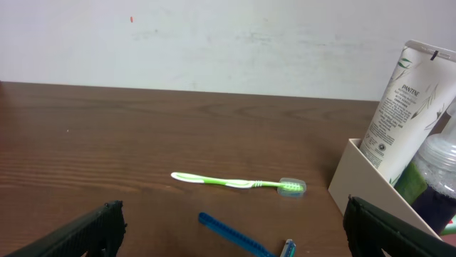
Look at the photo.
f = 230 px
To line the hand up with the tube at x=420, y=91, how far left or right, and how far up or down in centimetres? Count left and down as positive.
[-17.9, -0.9]
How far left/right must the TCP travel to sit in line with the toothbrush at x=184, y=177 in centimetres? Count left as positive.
+6.7
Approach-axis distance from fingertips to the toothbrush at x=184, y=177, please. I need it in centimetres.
20.3
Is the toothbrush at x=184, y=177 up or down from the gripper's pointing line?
down
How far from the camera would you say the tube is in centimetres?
21.4
